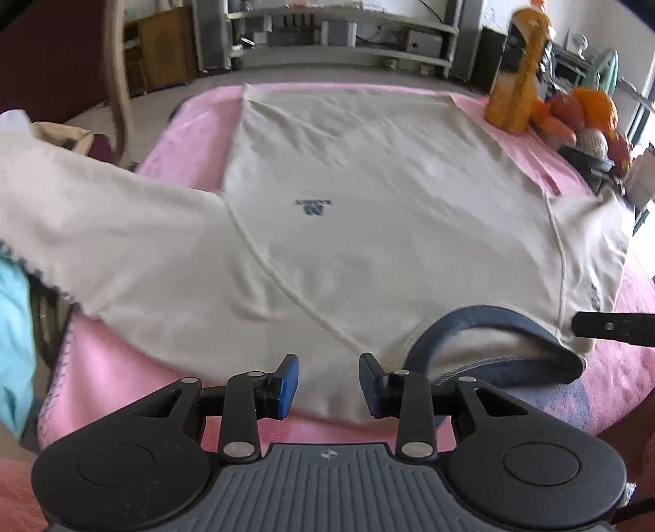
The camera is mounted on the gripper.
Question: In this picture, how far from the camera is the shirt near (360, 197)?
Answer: around 278 millimeters

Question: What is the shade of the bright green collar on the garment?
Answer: The collar is dark blue-grey, not green.

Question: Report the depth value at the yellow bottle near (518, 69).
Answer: around 348 millimeters

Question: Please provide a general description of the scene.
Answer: A light-coloured, long-sleeved garment with a dark collar is spread out over a pink cloth, with a black gripper in the foreground. A bottle of orange liquid and a group of fruit stand near the upper right. Shelving and other furniture are visible in the background.

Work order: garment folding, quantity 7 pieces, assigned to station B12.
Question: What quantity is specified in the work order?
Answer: 7 pieces

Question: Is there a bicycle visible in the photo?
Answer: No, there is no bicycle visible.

